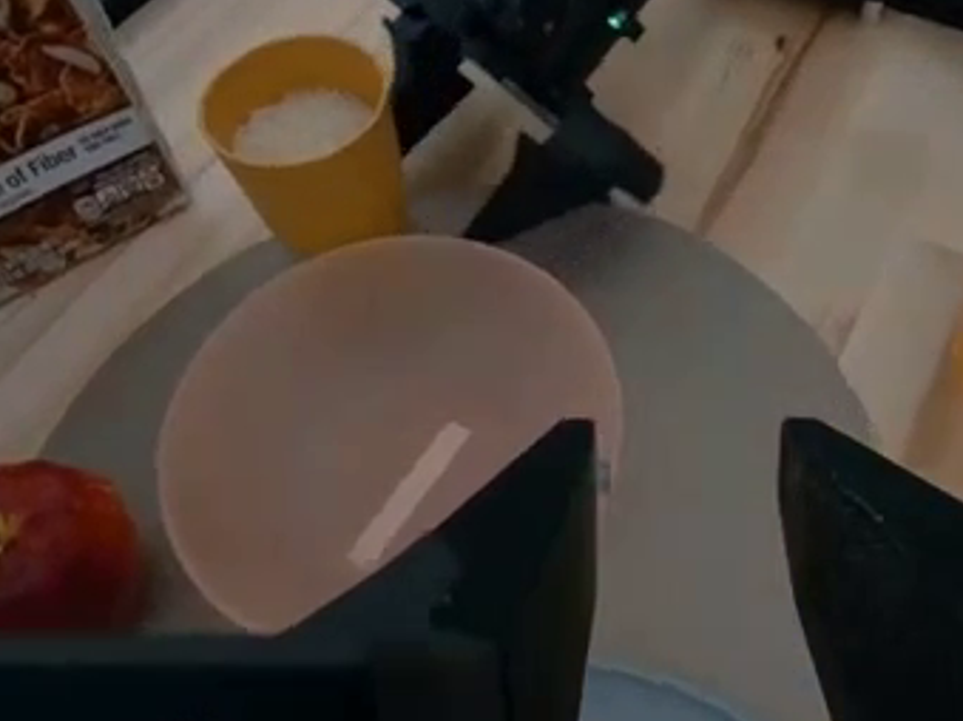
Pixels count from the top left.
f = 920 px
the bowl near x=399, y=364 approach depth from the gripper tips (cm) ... 28
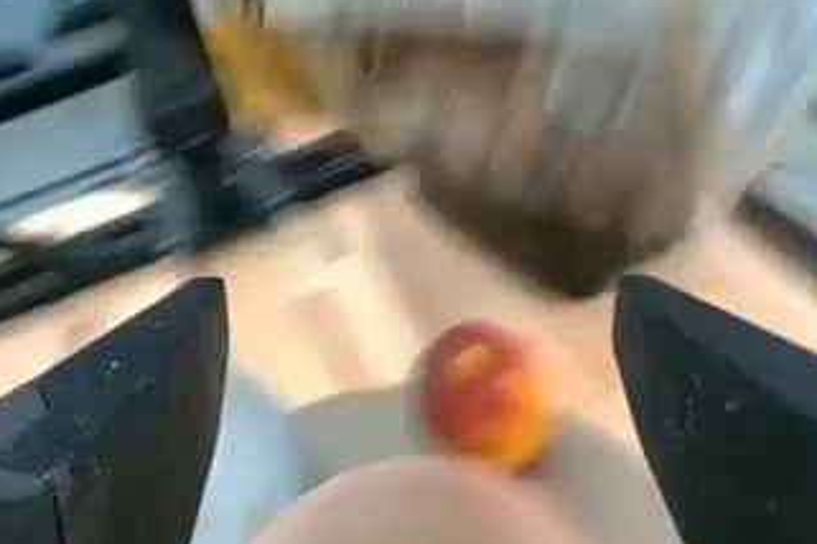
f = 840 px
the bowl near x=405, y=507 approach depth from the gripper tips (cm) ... 25
